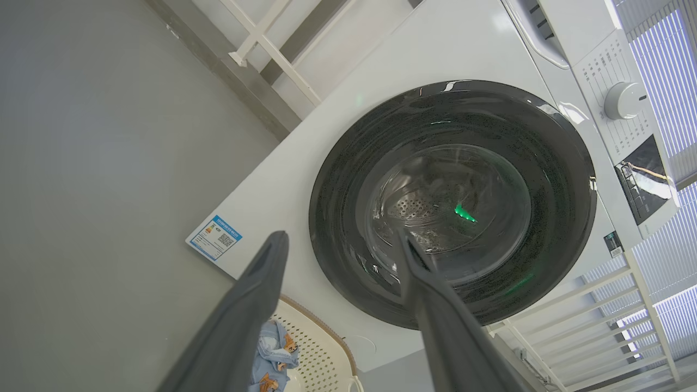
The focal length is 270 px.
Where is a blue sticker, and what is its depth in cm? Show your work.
Location: (216, 237)
Edges: (204, 227), (226, 250)
Apparent span = √((226 - 204)² + (250 - 227)²) = 32 px
Physical span ≈ 6.2 cm
Distance from the camera = focal length × physical span / apparent span = 270 × 6.2 / 32 = 52.3 cm
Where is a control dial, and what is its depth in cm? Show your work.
Location: (625, 97)
Edges: (625, 81), (625, 119)
Apparent span = 119 - 81 = 38 px
Physical span ≈ 5.1 cm
Distance from the camera = focal length × physical span / apparent span = 270 × 5.1 / 38 = 36.2 cm
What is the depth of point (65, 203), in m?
0.446
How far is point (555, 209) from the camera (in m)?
0.416
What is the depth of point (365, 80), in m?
0.379
